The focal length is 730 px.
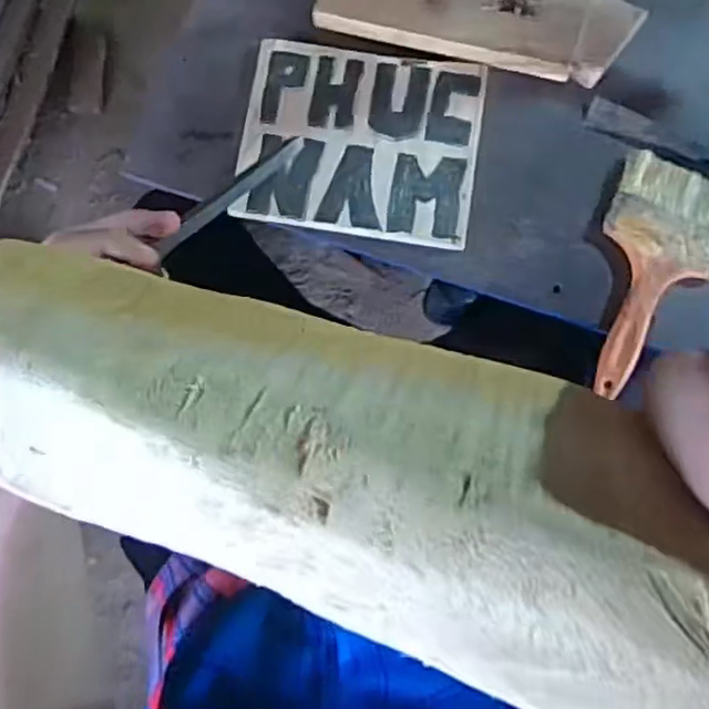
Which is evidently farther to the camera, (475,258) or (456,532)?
(475,258)

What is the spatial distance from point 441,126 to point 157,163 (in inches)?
8.79

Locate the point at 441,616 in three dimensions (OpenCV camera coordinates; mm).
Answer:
(14, 41, 124)

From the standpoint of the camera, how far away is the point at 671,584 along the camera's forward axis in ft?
0.370

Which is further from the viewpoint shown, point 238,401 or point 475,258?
point 475,258

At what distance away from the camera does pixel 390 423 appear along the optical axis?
130 mm

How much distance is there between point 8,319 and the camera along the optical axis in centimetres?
14.0

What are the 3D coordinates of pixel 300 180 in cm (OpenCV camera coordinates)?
(-4.1, -13.3, 54.3)

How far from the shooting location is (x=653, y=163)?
55.1cm

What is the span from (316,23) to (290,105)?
0.235 ft

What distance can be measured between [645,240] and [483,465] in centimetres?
47.1

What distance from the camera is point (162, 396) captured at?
133 millimetres

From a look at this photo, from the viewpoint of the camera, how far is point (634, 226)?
0.546 meters

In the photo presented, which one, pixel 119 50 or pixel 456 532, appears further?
pixel 119 50

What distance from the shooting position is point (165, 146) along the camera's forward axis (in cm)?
55.8

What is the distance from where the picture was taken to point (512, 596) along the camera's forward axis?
0.118 m

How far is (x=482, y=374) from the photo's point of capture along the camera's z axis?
14.7 cm

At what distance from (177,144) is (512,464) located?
1.640 ft

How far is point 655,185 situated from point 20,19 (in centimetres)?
110.4

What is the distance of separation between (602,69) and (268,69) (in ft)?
0.862

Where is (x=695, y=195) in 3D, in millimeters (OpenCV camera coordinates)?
(255, -120, 549)

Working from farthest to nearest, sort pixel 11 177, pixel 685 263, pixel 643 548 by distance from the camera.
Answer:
pixel 11 177 > pixel 685 263 > pixel 643 548

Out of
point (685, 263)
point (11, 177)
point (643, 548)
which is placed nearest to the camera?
point (643, 548)
